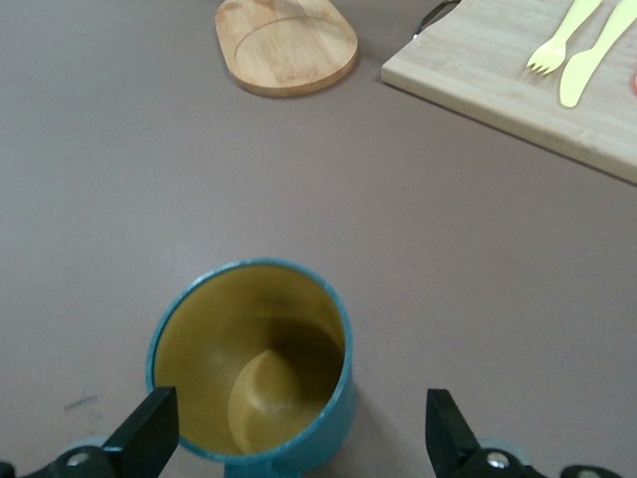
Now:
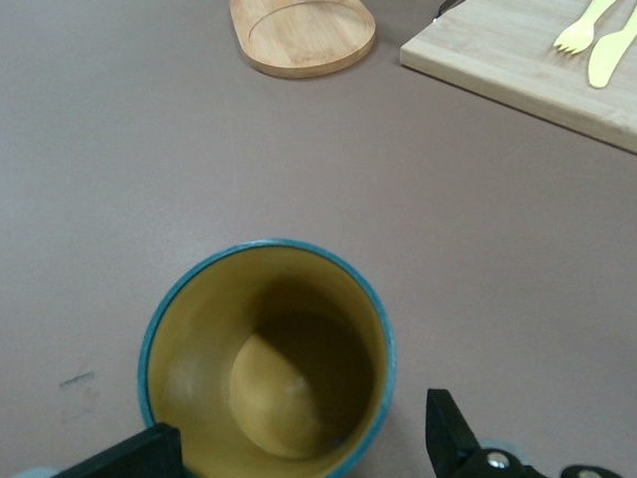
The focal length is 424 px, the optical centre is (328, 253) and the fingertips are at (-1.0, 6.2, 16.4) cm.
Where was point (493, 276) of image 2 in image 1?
[468, 295]
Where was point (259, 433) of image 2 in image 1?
[252, 448]
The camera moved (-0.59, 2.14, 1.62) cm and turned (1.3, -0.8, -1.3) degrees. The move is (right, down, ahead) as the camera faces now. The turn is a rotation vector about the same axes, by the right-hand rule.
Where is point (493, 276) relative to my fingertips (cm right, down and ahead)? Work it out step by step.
Match in image 1: (468, 295)
Lens distortion: small
With the camera's turn undone = (468, 295) rotated by (-1.3, 0.8, 1.3) degrees = (474, 308)
Parallax in y = 308 − 276 = 32 px
Pixels from centre = 308 − 253 = 55 px
Depth = (focal length × move down − pixels from centre × move ahead) ÷ parallax = (424 × 2.14 − 55 × 1.62) ÷ 32 = (907.36 − 89.1) ÷ 32 = 818.26 ÷ 32 = 25.6 cm
Right of the camera = (x − centre x) × depth ÷ focal length = (493 − 328) × 25.6 ÷ 424 = 10.0 cm
Down from the camera = (y − centre y) × depth ÷ focal length = (276 − 253) × 25.6 ÷ 424 = 1.4 cm
Offset = (right, down, depth) − fingertips = (10.0, 1.4, 25.6) − (-1.0, 6.2, 16.4) = (11.0, -4.8, 9.2) cm
Between the fingers? no
